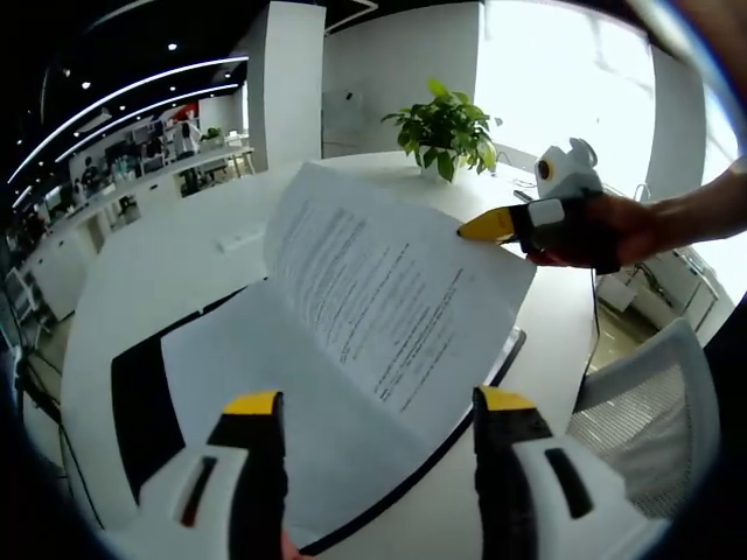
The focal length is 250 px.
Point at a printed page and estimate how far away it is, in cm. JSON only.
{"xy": [411, 306], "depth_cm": 21.1}
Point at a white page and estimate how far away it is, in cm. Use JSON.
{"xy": [348, 454], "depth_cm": 16.0}
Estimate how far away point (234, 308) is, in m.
0.28
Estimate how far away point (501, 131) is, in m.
1.82
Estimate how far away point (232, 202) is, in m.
0.62
